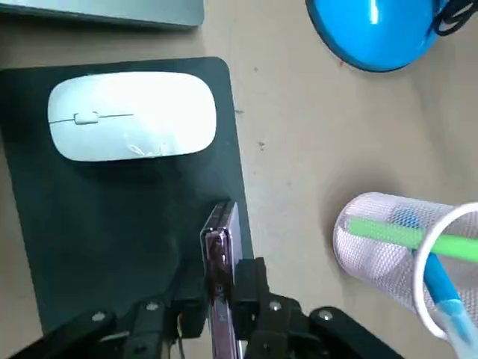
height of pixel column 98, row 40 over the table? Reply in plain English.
Its height is 0 centimetres.
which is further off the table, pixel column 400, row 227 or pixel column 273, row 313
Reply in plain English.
It's pixel column 273, row 313.
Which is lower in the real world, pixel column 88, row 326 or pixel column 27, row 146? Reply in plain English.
It's pixel column 27, row 146.
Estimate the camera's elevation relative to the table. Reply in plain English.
The camera is at 23 centimetres.
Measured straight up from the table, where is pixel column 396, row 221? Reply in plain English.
It's 6 centimetres up.
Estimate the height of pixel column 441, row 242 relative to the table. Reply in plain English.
Its height is 7 centimetres.
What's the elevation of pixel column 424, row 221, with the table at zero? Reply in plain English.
Its height is 8 centimetres.
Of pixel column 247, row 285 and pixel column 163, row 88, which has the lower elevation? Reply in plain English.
Pixel column 163, row 88 is lower.
